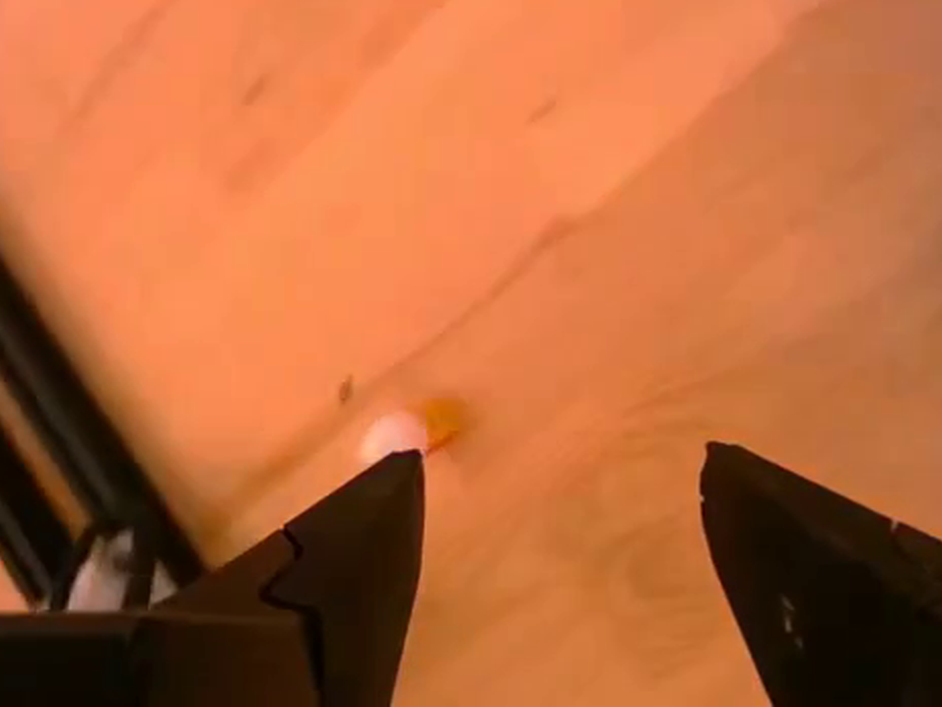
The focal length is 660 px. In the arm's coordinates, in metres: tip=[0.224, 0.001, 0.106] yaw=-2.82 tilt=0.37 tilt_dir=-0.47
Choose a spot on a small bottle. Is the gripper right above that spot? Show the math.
Small bottle: at (400, 431)
Where the gripper would land: (620, 374)
Gap right in the picture ≈ -0.078 m
Gap up in the picture ≈ -0.023 m
Picture right, in the arm's axes = (cos(yaw), sin(yaw)) = (cos(-2.82), sin(-2.82)) = (-0.949, -0.316)
Picture up, in the arm's axes = (-sin(yaw), cos(yaw)) = (0.316, -0.949)
Move = gap right * picture right + gap up * picture up = -0.078 * (-0.949, -0.316) + (-0.023) * (0.316, -0.949) = (0.067, 0.046) m
Goal = tip + move = (0.224, 0.001) + (0.067, 0.046) = (0.291, 0.047) m
Distance to move = sqrt(0.067^2 + 0.046^2) = 0.081 m
Lined up (within 0.02 m)? 0.081 >= 0.02, so no
